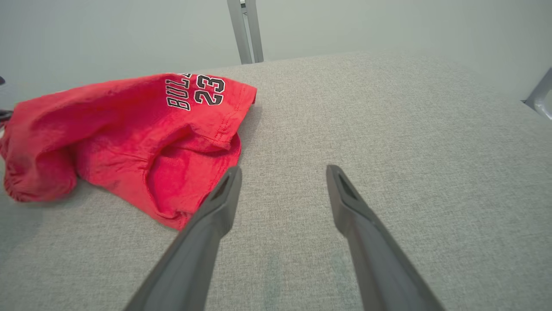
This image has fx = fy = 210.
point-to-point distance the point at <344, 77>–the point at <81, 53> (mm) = 832
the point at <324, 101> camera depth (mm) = 286
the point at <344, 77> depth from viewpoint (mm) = 331
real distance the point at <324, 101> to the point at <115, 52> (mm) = 742
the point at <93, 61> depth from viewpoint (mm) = 679
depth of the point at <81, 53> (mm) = 659
